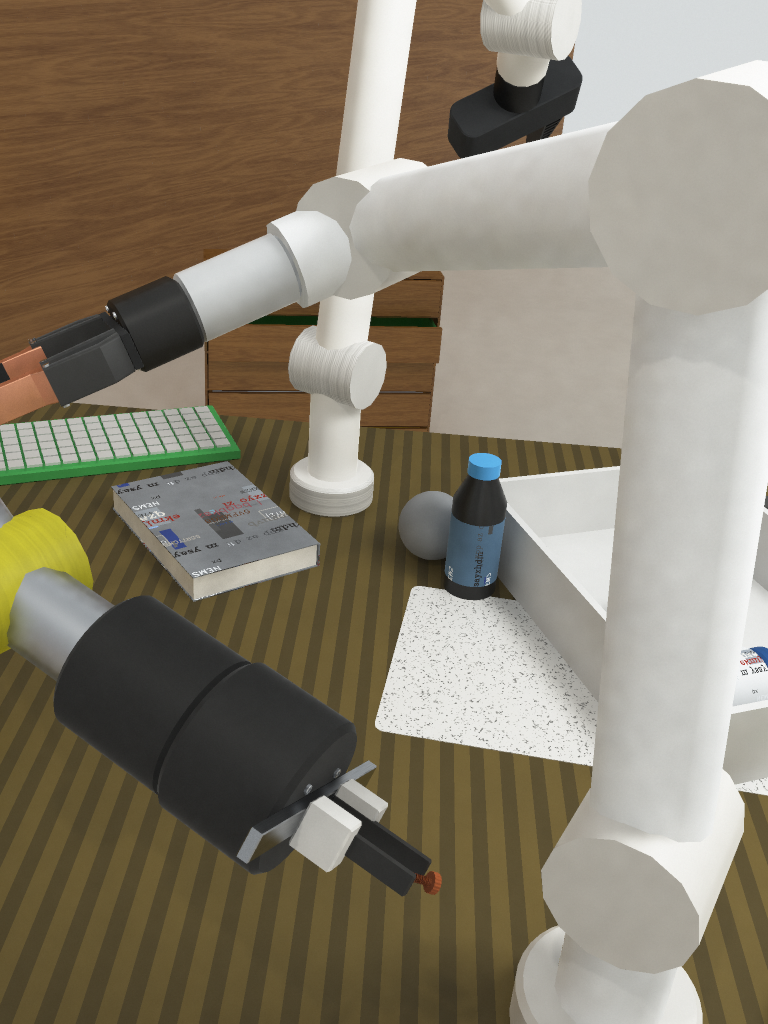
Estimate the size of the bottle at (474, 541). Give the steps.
Physical size ≈ 14.2 cm
Edges: (467, 599), (485, 453)
Size in the image = √((485 − 467)² + (599 − 453)²) = 147 px
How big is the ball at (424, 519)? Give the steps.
Physical size ≈ 6.6 cm
Edges: (420, 557), (428, 491)
Size in the image = √((428 − 420)² + (557 − 491)²) = 66 px
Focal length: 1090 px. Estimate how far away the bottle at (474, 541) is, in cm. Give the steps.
Depth = focal length × physical size / size in the image = 1090 × 14.2 / 147 = 105.3 cm
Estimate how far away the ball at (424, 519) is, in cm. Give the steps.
Depth = focal length × physical size / size in the image = 1090 × 6.6 / 66 = 109.0 cm
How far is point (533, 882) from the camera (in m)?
0.74
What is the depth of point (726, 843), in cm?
55.3
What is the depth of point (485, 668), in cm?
94.2
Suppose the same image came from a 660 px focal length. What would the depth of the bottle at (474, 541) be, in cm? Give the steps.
Depth = focal length × physical size / size in the image = 660 × 14.2 / 147 = 63.8 cm
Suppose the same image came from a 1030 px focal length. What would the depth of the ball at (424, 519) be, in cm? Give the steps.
Depth = focal length × physical size / size in the image = 1030 × 6.6 / 66 = 103.0 cm
